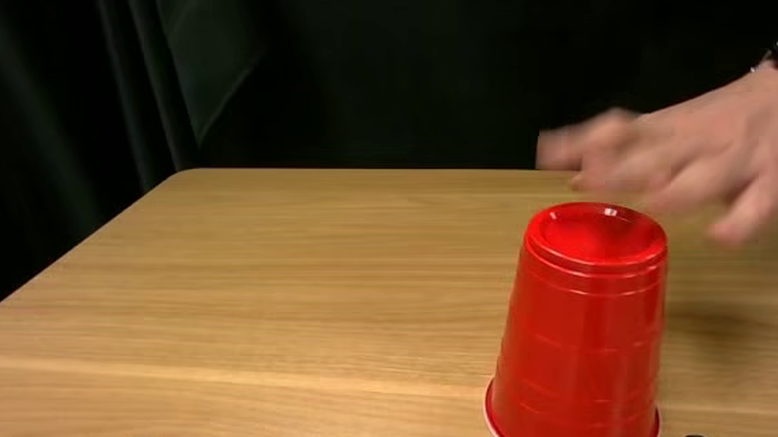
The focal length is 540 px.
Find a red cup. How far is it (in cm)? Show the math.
Pixel: (570, 393)
Edges: (504, 336), (659, 343)
Apparent size = √((659 - 504)² + (343 - 336)²) = 155 px
Real size ≈ 7.1 cm
Depth = focal length × real size / apparent size = 540 × 7.1 / 155 = 24.7 cm
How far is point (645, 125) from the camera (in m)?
0.263
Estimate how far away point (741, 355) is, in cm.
33.2
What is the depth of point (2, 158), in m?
0.587
